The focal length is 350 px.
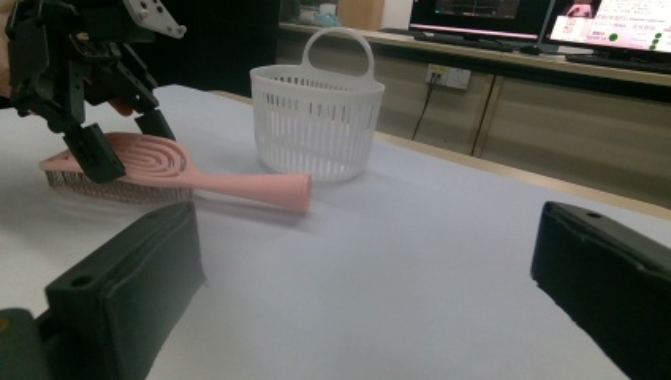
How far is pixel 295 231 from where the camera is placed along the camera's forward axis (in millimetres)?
272

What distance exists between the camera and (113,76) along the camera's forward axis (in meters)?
0.278

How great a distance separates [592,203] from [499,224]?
14.2 centimetres

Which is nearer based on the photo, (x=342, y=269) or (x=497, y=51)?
(x=342, y=269)

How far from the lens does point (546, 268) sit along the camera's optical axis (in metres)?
0.086

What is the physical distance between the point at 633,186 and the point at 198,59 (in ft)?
5.664

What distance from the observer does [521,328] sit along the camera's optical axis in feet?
0.670

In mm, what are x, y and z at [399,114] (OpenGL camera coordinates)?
(295, 340, -1571)

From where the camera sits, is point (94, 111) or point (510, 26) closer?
point (94, 111)

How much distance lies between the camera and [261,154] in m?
0.368

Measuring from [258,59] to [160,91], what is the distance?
35.40 inches

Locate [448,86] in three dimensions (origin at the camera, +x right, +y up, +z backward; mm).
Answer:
(469, 425, -1417)

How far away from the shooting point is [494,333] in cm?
20.0

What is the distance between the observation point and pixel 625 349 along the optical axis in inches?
2.62

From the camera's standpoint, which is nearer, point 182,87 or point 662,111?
point 182,87

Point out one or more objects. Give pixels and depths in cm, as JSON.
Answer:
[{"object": "basket", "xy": [317, 127], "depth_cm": 31.5}, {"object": "brush", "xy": [236, 186], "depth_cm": 27.5}]

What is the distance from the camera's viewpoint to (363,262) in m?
0.247

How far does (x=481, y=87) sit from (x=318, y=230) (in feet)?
4.338
